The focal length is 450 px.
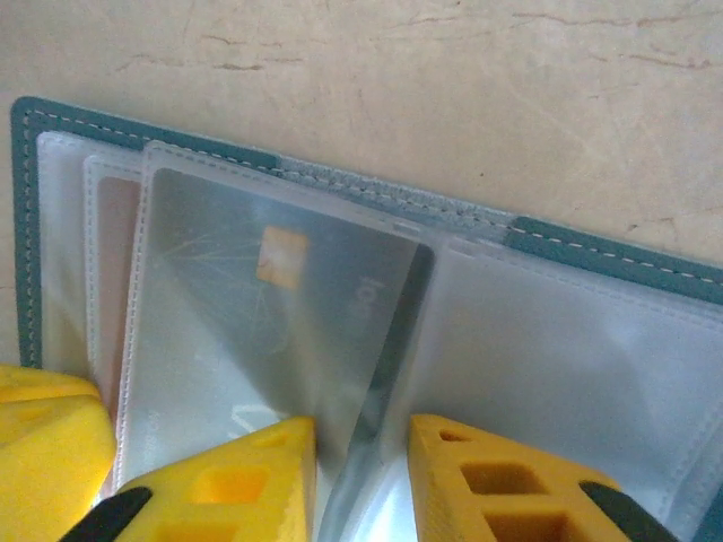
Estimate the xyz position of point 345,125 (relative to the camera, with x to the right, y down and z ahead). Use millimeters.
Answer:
(-2, -27, 82)

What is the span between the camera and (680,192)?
0.235 ft

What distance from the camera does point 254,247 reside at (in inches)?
3.36

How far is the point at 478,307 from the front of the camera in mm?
79

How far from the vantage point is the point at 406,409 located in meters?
0.088

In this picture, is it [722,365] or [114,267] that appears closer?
[722,365]

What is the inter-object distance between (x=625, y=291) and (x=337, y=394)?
56 millimetres

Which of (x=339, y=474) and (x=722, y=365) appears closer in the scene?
(x=722, y=365)

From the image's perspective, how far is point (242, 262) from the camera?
0.284 ft

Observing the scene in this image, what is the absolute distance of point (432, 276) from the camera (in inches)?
3.13

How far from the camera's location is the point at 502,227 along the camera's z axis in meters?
0.078

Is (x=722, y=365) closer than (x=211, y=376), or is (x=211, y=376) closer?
(x=722, y=365)

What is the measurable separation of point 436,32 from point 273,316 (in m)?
0.059

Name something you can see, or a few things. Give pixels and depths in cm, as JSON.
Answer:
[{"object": "sleeve", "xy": [227, 374], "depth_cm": 9.4}]

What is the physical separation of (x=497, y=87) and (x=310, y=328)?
2.15 inches

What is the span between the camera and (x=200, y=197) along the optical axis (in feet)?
0.281

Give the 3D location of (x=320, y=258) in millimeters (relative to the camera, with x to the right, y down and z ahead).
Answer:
(-7, -3, 83)

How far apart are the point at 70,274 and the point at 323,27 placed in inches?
2.97
